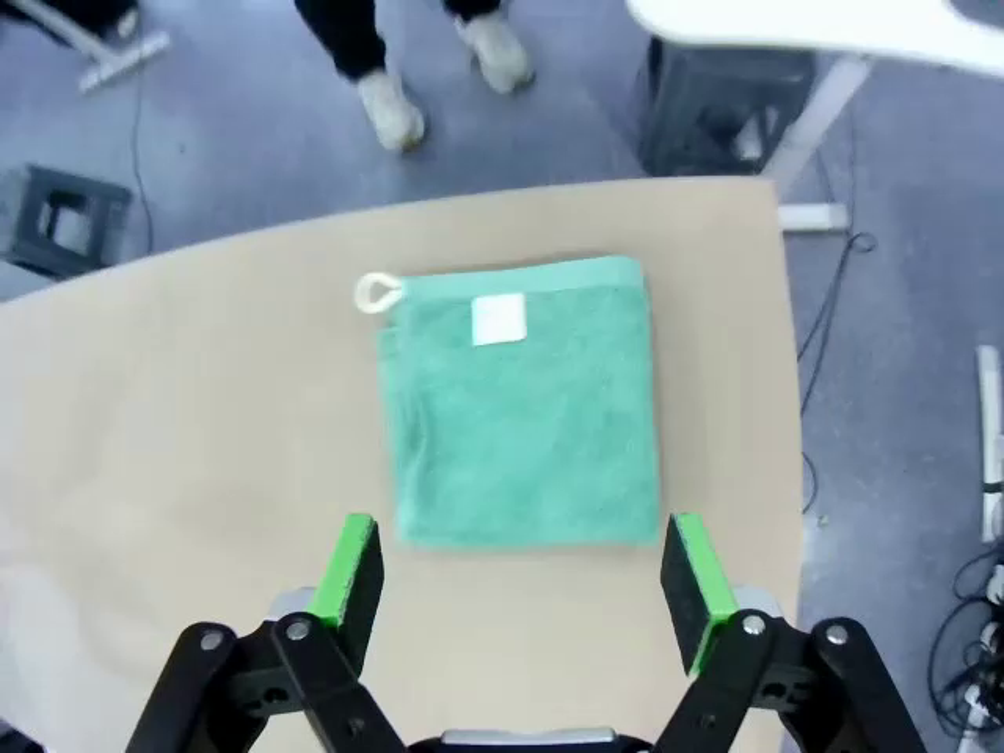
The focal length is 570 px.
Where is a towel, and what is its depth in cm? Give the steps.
Location: (526, 411)
Edges: (501, 270), (521, 546)
Apparent size = sqrt((521 - 501)^2 + (546 - 270)^2) = 277 px
Physical size: about 17.7 cm
Depth = focal length * physical size / apparent size = 570 * 17.7 / 277 = 36.4 cm
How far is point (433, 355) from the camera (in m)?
0.37
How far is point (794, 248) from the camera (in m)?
1.18
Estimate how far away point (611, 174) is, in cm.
125.5
